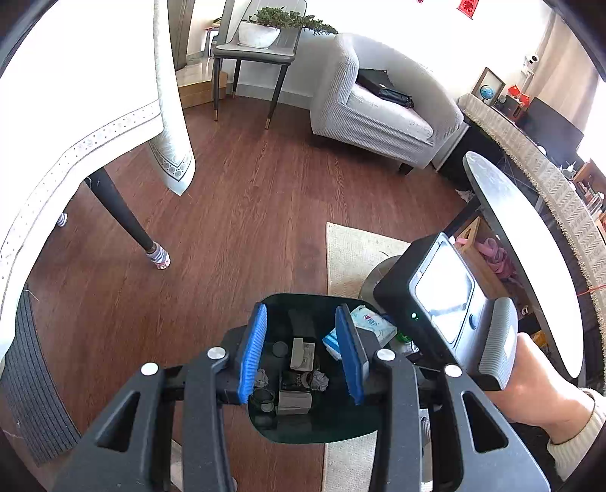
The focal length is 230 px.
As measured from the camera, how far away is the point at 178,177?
0.35 meters

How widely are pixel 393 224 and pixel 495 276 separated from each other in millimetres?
675

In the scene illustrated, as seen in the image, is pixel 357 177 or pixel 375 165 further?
pixel 375 165

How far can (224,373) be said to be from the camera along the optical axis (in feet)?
0.23

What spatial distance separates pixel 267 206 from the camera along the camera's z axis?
0.81m

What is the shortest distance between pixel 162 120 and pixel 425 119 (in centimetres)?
124.5

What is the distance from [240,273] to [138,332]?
1.111 ft

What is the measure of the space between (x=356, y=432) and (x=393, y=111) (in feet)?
3.75

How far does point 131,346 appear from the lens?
1.434 feet

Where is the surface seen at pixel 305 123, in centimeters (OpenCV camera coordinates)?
(2.4, -78.8, 128.5)

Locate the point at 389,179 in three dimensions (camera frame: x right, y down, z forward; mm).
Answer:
(475, -384, 1152)

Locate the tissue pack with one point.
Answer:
(373, 326)

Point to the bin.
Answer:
(341,424)

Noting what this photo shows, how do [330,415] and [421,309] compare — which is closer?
[421,309]

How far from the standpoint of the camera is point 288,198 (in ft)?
2.82

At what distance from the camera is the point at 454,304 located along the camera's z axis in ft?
0.41

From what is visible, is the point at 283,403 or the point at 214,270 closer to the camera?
the point at 283,403

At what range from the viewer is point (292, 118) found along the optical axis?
1.28 metres

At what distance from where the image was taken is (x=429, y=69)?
41.16 inches

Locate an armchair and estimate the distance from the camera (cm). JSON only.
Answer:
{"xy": [379, 110], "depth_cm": 85.9}
